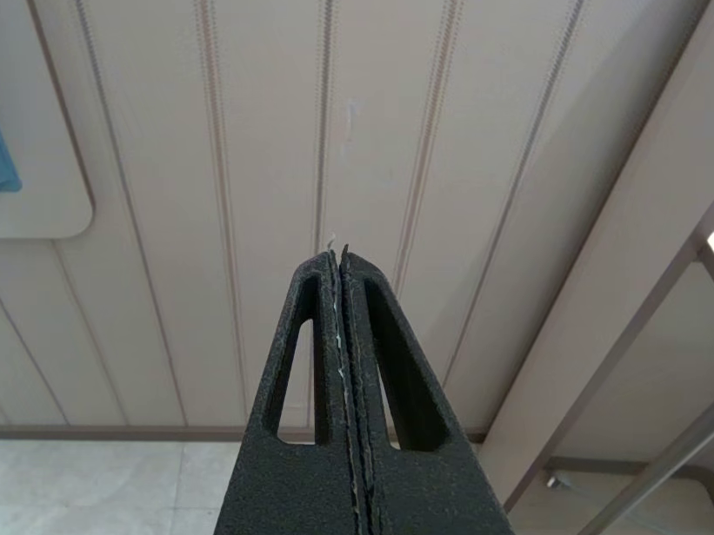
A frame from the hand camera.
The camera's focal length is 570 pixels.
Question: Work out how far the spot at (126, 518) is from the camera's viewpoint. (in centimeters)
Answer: It's 103.4 centimeters away.

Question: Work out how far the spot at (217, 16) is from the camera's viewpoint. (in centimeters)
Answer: It's 57.9 centimeters away.

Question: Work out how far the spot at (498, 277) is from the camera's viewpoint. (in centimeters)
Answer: It's 88.4 centimeters away.

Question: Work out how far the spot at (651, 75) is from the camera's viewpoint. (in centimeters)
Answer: It's 67.0 centimeters away.

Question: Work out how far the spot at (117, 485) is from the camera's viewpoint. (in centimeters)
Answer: It's 107.4 centimeters away.

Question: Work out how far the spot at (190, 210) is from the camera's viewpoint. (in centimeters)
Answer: It's 74.9 centimeters away.

